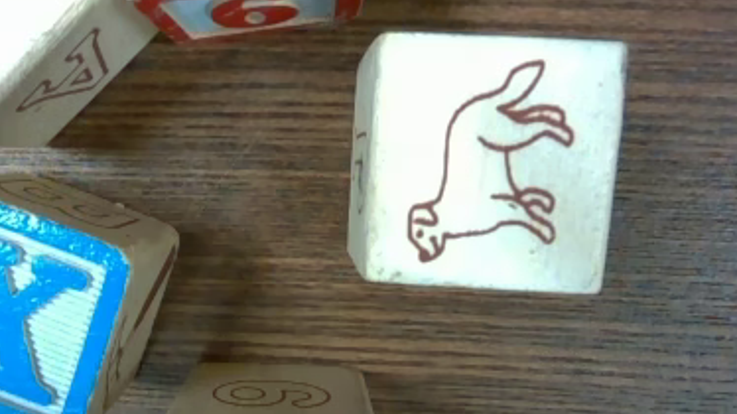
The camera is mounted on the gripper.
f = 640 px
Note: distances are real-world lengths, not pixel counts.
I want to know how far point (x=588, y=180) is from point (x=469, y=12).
I get 40 millimeters.
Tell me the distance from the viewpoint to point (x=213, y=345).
Approximately 108 millimeters.
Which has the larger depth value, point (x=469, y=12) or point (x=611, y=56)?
The farther one is point (x=469, y=12).
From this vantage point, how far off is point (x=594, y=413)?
115 millimeters from the camera.
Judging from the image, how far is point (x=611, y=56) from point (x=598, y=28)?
They're about 33 millimeters apart.
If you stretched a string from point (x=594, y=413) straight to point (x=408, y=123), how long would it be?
It's about 68 millimeters.
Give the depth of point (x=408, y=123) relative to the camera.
Somewhere near 78 millimeters.
